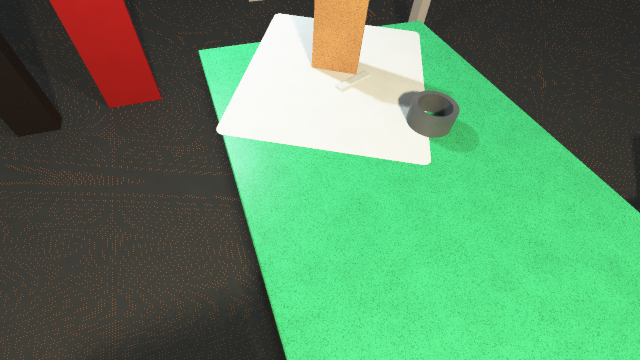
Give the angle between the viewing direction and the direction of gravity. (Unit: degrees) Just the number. 39
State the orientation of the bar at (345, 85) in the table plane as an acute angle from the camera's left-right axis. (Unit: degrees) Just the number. 41
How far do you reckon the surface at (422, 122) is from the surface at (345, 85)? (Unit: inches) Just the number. 8.5
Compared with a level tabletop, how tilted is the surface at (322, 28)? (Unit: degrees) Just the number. 90
